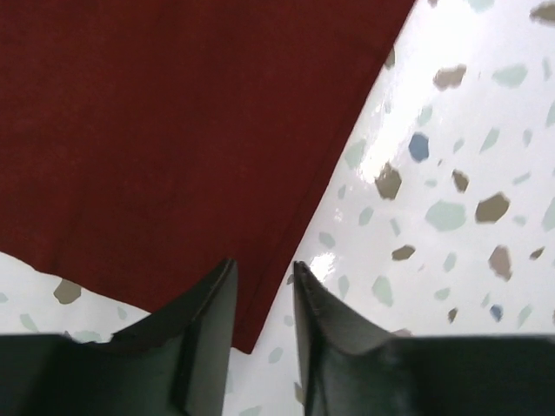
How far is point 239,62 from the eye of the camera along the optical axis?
0.596ft

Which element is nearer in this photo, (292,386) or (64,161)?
(64,161)

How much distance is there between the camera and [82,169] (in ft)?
0.62

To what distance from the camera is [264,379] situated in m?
0.21

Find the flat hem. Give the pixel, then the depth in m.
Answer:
[295,234], 0.196 m

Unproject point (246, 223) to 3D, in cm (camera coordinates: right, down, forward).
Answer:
(-1.8, 0.9, 19.5)

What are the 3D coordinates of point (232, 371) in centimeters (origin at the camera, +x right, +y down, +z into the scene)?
(-2.8, 10.1, 20.8)

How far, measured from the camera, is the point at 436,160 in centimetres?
19.2

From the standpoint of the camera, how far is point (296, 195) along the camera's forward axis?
0.632 feet

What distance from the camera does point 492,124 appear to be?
0.622 ft

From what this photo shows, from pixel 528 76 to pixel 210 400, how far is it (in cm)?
22.4

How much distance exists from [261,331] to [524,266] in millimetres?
165

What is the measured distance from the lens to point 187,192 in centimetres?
19.1

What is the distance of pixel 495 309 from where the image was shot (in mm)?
206

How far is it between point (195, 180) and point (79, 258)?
81 mm

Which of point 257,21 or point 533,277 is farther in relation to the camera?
point 533,277

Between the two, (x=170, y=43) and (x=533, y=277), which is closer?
(x=170, y=43)

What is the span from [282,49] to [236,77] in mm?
29
